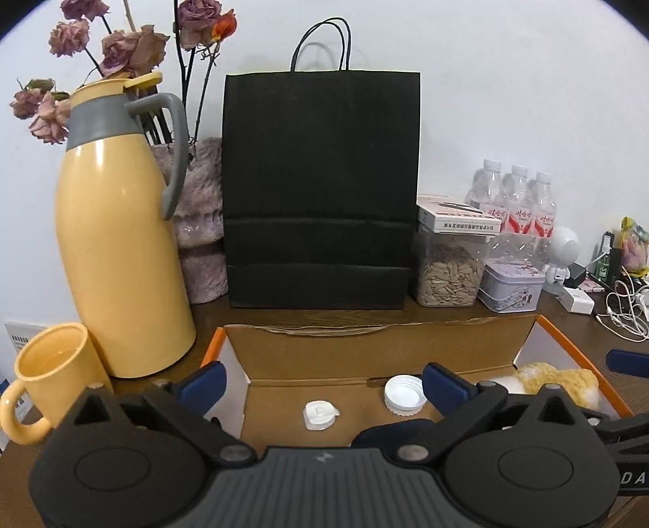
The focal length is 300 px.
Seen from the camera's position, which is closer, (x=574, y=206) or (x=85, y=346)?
(x=85, y=346)

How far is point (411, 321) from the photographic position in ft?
1.311

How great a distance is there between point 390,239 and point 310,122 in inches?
7.17

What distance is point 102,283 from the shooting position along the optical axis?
0.756 ft

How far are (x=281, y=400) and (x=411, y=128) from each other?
33.8cm

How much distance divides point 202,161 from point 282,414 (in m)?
0.320

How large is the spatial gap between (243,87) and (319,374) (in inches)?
13.92

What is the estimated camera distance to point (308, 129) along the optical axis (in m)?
0.332

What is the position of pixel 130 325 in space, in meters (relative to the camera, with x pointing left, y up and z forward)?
(0.195, -0.032, 0.257)

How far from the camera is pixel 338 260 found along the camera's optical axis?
401 millimetres

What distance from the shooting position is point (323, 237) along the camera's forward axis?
0.389 m

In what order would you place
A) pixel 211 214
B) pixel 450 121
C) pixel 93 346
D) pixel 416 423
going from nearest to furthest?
1. pixel 416 423
2. pixel 93 346
3. pixel 211 214
4. pixel 450 121

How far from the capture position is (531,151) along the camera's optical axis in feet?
1.384

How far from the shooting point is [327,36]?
0.349 metres

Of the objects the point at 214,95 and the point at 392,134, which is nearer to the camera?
the point at 392,134

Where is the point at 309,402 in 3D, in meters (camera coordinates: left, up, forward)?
(0.014, -0.101, 0.266)

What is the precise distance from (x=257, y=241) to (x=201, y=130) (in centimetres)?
22.7

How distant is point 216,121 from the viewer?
1.346 feet

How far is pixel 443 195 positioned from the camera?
0.473 metres

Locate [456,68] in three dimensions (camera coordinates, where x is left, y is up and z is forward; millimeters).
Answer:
(-222, 378, 364)

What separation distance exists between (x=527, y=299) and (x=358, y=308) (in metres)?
0.280

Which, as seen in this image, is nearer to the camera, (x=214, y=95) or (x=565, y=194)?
(x=214, y=95)

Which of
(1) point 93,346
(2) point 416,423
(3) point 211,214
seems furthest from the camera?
(3) point 211,214
